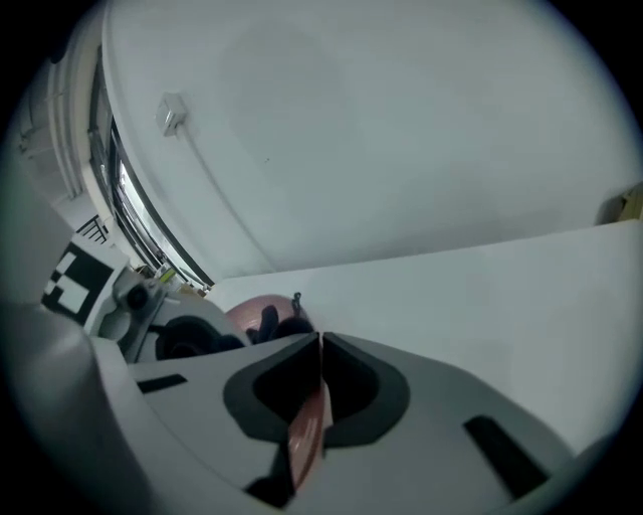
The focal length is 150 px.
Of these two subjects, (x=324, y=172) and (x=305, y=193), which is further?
(x=305, y=193)

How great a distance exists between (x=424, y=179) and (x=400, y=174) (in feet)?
0.134

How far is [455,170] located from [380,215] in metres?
0.150

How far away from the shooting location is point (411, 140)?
175mm

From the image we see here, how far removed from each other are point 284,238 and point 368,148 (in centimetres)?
25.6

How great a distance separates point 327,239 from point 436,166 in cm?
24.3

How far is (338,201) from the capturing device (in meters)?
0.267

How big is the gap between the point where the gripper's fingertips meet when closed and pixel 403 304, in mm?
100

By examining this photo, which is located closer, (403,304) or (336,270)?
(403,304)

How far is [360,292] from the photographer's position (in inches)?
7.55

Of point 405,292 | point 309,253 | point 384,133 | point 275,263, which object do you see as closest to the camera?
point 405,292

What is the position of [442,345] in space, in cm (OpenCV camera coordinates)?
(10.1, 7.4, 10.1)

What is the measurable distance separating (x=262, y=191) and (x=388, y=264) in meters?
0.281

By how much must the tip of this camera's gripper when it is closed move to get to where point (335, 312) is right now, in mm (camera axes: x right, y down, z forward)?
(19, 14, 80)

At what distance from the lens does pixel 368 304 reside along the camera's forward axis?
0.172m

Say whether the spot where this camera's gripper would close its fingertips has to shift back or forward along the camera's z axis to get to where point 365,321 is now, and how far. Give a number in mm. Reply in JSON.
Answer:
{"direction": "forward", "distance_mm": 52}

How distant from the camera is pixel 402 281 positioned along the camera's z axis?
0.171 meters

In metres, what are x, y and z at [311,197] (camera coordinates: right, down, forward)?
(-0.026, -0.117, 0.275)

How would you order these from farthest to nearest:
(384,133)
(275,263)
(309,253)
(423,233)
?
(275,263), (309,253), (423,233), (384,133)

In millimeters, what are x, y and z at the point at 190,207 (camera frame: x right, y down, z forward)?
(-422, -161, 366)

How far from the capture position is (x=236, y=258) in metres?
0.445

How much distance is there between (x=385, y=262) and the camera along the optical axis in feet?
0.677

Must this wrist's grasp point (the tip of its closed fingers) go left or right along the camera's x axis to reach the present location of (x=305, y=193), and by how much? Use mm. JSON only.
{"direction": "left", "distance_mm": 31}

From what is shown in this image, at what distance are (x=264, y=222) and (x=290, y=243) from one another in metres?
0.080

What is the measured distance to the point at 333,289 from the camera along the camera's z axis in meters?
0.219

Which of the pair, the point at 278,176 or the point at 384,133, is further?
the point at 278,176

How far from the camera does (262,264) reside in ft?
1.407
